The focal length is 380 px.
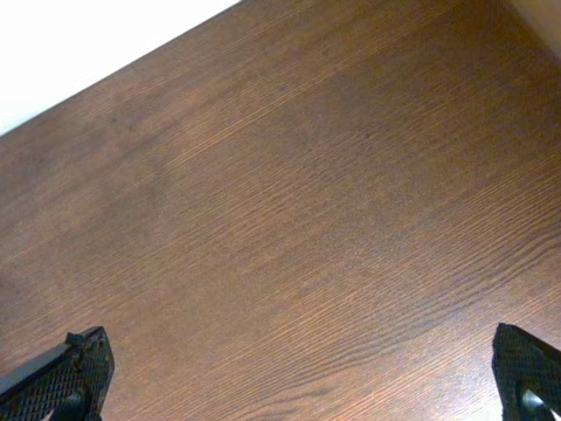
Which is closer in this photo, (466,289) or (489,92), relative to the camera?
(466,289)

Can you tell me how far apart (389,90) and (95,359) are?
390 mm

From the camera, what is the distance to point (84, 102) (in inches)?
17.82

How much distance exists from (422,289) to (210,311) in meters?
0.207

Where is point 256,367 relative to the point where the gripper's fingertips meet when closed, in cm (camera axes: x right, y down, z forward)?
(-2.6, 11.5, 26.6)

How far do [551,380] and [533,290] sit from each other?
1.092ft

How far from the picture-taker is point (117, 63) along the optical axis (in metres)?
0.448

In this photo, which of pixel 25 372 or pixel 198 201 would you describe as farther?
pixel 198 201

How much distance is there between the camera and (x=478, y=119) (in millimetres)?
386

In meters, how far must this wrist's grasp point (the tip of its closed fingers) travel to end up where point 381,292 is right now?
0.285

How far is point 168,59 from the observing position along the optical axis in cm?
45.1

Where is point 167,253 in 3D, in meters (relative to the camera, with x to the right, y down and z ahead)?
(-0.117, 0.044, 0.398)

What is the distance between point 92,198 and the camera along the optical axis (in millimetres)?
424

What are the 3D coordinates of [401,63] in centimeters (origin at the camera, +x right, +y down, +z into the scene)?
(13.3, -16.2, 41.1)

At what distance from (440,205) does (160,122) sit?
0.315 metres

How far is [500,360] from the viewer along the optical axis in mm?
86

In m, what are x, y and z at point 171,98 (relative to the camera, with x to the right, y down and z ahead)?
(-0.125, -0.128, 0.439)

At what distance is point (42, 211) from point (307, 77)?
33.1 centimetres

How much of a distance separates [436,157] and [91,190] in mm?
373

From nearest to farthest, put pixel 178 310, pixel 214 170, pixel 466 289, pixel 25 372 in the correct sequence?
pixel 25 372 → pixel 466 289 → pixel 178 310 → pixel 214 170

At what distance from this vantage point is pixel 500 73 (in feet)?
1.291

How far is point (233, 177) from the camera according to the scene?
1.336 feet

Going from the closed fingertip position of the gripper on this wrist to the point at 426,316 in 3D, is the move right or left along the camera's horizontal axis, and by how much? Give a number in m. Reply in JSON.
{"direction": "right", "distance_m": 0.134}

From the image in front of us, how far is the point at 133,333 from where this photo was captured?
1.260 feet

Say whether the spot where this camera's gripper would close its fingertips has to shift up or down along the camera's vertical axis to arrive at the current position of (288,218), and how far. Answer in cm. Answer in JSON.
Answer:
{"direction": "up", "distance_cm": 2.7}

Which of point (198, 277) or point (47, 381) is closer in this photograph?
point (47, 381)

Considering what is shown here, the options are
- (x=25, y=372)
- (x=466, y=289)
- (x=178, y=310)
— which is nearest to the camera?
(x=25, y=372)
